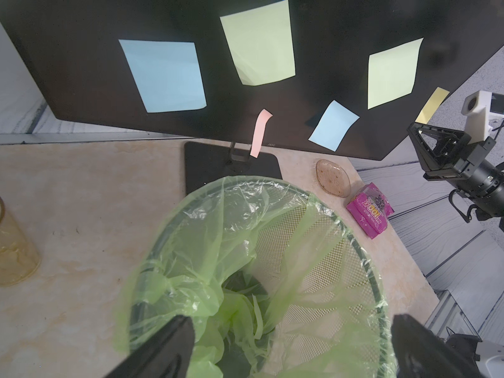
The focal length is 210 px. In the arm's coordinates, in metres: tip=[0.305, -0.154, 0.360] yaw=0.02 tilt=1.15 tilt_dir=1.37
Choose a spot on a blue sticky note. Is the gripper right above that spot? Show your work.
Blue sticky note: pixel (163, 63)
Spot straight below the gripper: (189, 347)
Error right in the picture ≈ -0.120 m
Error up in the picture ≈ 0.242 m
Picture right, in the arm's axes = (cos(yaw), sin(yaw)) = (cos(0.02), sin(0.02)) = (1.000, 0.020)
Picture up, in the arm's axes = (-sin(yaw), cos(yaw)) = (-0.020, 1.000)
Move = error right × picture right + error up × picture up = -0.120 × (1.000, 0.020) + 0.242 × (-0.020, 1.000) = (-0.125, 0.240) m
New position = tip + move = (0.305, -0.154) + (-0.125, 0.240) = (0.180, 0.086) m
Distance to move = √((-0.125)² + 0.240²) = 0.271 m
Lined up (within 0.02 m)? 0.271 ≥ 0.02, so no
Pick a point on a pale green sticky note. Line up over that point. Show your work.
Pale green sticky note: pixel (256, 29)
Spot straight below the gripper: (189, 347)
Error right in the picture ≈ -0.035 m (as if seen from straight overhead; perspective puts the point's pixel right of the landing spot)
Error up in the picture ≈ 0.262 m
Picture right, in the arm's axes = (cos(yaw), sin(yaw)) = (cos(0.02), sin(0.02)) = (1.000, 0.020)
Picture up, in the arm's axes = (-sin(yaw), cos(yaw)) = (-0.020, 1.000)
Move = error right × picture right + error up × picture up = -0.035 × (1.000, 0.020) + 0.262 × (-0.020, 1.000) = (-0.040, 0.261) m
New position = tip + move = (0.305, -0.154) + (-0.040, 0.261) = (0.265, 0.107) m
Distance to move = √((-0.040)² + 0.261²) = 0.264 m
Lined up before moving (within 0.02 m)? 0.264 ≥ 0.02, so no
